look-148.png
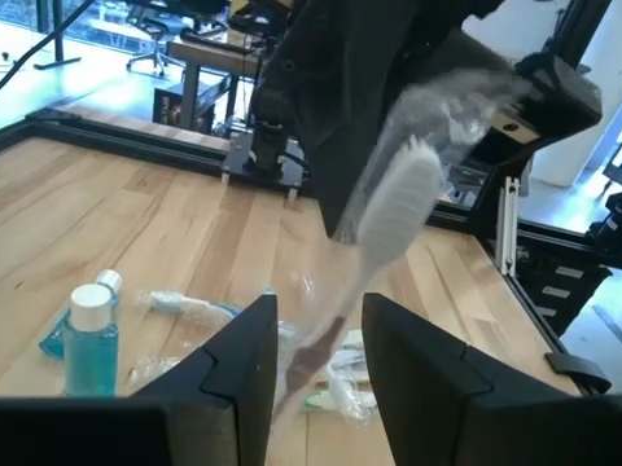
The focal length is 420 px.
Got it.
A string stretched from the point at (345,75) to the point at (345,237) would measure 52 millimeters.
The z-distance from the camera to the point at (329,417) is 322 millimeters.
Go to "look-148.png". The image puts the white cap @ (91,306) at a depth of 239 millimeters.
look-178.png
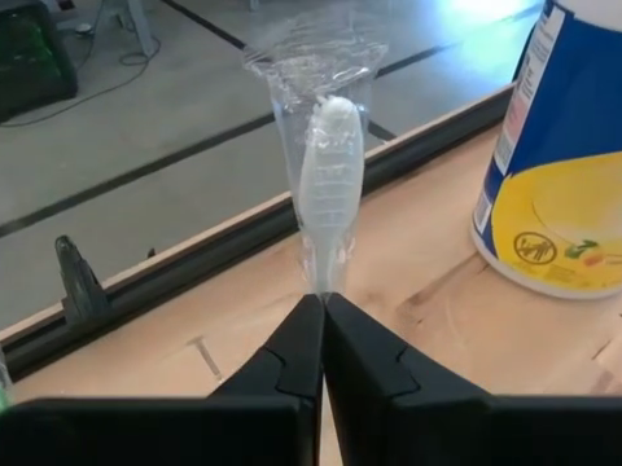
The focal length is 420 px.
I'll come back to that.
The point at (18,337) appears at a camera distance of 245 millimeters.
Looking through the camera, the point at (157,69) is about 2627 millimeters away.
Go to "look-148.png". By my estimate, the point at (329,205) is 140 millimeters from the camera.
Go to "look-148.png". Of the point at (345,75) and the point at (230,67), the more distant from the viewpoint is the point at (230,67).
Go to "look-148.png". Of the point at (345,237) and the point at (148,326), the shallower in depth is the point at (345,237).
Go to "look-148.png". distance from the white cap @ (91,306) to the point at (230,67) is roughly 1745 millimeters
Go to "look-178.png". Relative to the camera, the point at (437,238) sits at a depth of 317 millimeters.
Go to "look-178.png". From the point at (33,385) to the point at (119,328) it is 58 millimeters.
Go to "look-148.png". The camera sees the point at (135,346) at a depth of 332 millimeters.
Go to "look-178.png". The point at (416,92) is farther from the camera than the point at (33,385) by 2007 millimeters.
